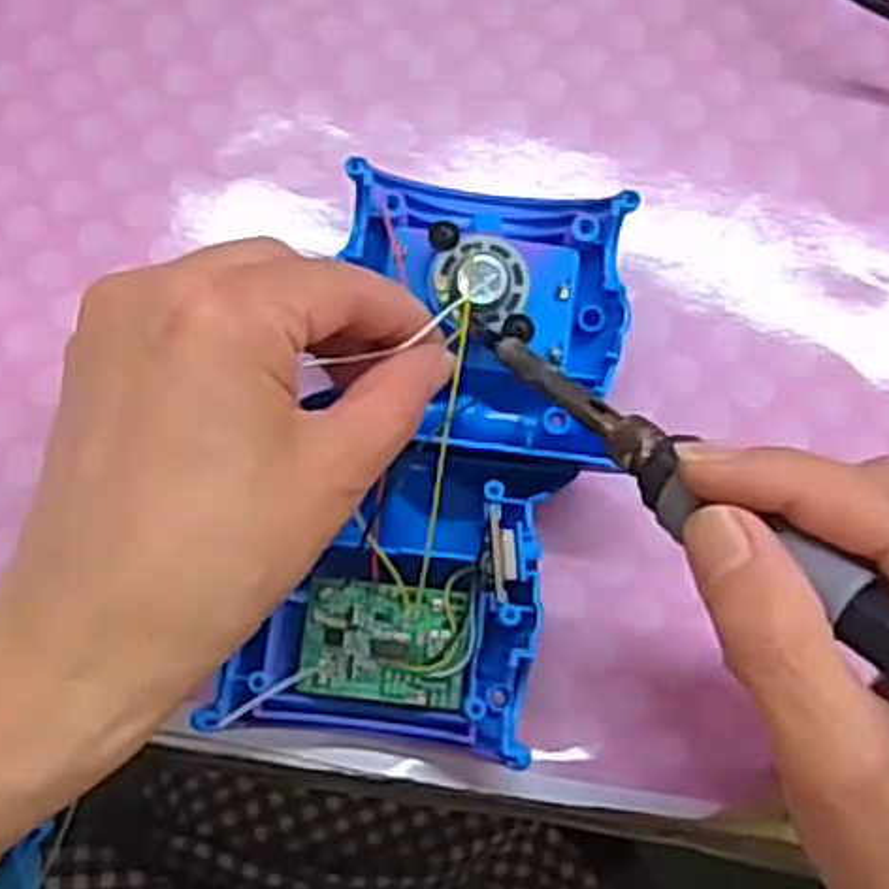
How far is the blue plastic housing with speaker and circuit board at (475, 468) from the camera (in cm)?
31.6
